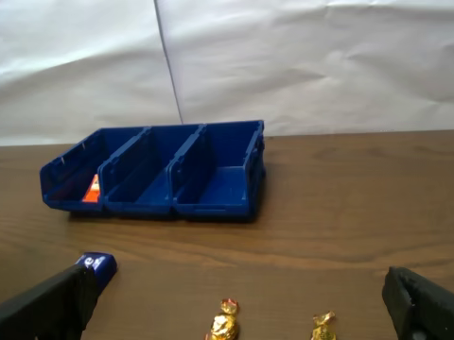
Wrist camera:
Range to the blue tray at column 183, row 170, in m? 0.402
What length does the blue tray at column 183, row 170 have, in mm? 307
